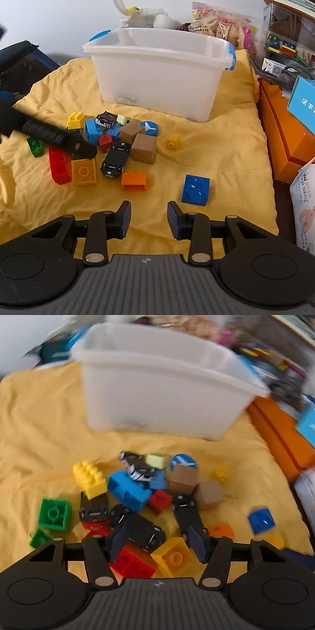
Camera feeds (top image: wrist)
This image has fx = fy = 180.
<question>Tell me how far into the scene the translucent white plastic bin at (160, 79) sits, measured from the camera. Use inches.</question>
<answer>Roughly 11.4 inches from the viewpoint.</answer>
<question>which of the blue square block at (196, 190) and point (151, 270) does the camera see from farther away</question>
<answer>That would be the blue square block at (196, 190).</answer>
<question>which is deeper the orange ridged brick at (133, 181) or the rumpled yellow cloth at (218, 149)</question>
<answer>The rumpled yellow cloth.</answer>
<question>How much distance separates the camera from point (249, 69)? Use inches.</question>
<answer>Maybe 15.4 inches.</answer>
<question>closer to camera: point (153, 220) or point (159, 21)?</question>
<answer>Going with point (153, 220).</answer>
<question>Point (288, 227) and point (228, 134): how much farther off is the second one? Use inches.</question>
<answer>by 4.2 inches</answer>
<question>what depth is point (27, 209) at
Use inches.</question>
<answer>The depth is 7.5 inches.</answer>
